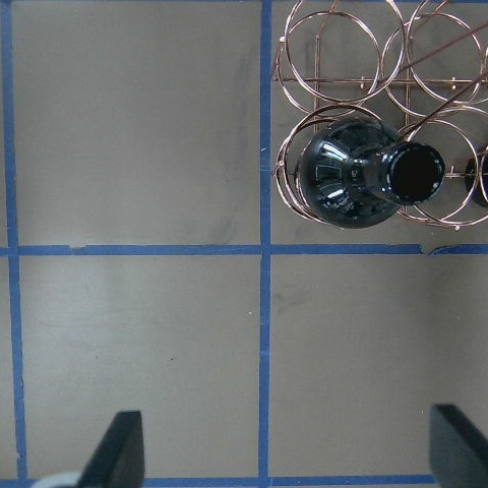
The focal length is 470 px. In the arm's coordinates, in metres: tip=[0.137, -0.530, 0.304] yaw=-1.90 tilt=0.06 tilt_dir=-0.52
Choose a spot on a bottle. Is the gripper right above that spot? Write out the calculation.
Bottle: pixel (358, 172)
Where the gripper would land: (258, 293)
Offset right in the image ≈ 0.051 m
Offset up in the image ≈ 0.095 m
Image right, in the arm's axes = (cos(yaw), sin(yaw)) = (cos(-1.90), sin(-1.90)) = (-0.323, -0.946)
Image up, in the arm's axes = (-sin(yaw), cos(yaw)) = (0.946, -0.323)
Move = offset right · image right + offset up · image up = 0.051 · (-0.323, -0.946) + 0.095 · (0.946, -0.323) = (0.073, -0.079) m
New position = tip + move = (0.137, -0.530) + (0.073, -0.079) = (0.210, -0.609) m
Distance to move = √(0.073² + (-0.079)²) = 0.108 m
Lined up (within 0.02 m)? 0.108 ≥ 0.02, so no
